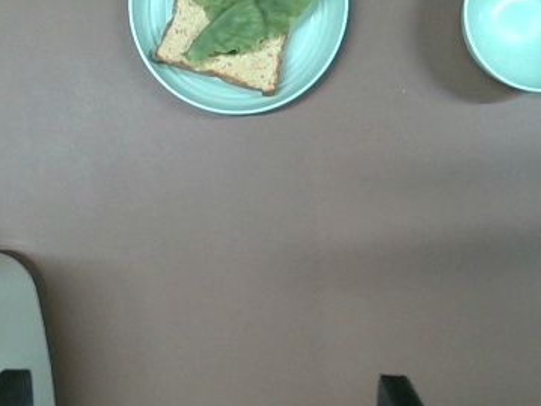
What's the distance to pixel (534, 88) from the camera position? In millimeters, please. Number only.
514
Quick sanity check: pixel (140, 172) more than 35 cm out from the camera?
yes
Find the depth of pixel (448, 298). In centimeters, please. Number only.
57.4
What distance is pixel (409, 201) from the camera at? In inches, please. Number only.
22.3
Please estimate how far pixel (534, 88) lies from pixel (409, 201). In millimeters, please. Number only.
147
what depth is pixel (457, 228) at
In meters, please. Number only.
0.568
